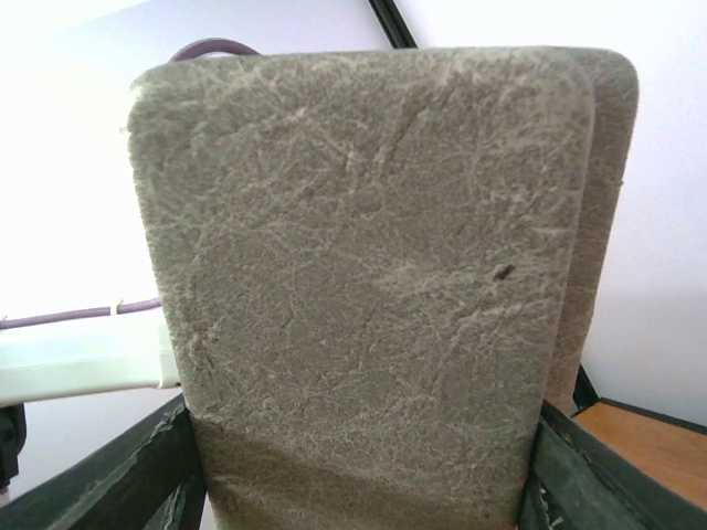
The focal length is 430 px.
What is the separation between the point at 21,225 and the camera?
604 mm

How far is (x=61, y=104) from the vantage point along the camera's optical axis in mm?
596

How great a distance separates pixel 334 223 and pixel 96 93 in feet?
2.29

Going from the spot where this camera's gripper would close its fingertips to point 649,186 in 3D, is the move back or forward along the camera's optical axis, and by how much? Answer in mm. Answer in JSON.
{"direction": "forward", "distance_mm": 357}

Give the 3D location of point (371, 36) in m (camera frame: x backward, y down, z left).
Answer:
(-0.756, -0.398, -0.033)

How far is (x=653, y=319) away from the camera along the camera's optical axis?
0.54m

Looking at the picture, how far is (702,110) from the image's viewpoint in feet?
1.22

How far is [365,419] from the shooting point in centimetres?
6.8

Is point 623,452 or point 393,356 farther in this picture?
point 623,452

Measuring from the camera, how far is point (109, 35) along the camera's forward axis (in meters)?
0.61

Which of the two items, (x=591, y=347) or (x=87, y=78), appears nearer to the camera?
(x=87, y=78)

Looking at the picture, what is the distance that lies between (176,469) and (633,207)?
0.55m

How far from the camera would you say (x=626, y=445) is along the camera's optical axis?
54.3 centimetres

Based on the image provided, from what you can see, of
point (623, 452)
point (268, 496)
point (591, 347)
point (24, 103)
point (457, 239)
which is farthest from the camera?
point (591, 347)

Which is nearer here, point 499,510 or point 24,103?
point 499,510

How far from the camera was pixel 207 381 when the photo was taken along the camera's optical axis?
6.7cm

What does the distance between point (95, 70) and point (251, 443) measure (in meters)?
0.70

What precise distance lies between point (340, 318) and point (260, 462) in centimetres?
3.3

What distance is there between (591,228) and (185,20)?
734 millimetres

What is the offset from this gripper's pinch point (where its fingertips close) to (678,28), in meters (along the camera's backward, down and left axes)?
(-0.263, -0.229, -0.271)

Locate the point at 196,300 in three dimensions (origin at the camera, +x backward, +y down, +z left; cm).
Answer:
(-6.1, 0.5, 2.2)

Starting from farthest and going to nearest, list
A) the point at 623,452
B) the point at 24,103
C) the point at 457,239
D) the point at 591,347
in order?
the point at 591,347 → the point at 24,103 → the point at 623,452 → the point at 457,239

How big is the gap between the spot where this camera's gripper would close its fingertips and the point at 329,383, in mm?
34

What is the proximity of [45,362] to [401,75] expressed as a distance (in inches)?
13.42

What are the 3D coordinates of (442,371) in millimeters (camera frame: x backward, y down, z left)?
(-62, 16, -13)

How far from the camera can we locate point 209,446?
74mm

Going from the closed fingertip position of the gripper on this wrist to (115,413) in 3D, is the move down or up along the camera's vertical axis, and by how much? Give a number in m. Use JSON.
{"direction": "down", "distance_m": 0.192}
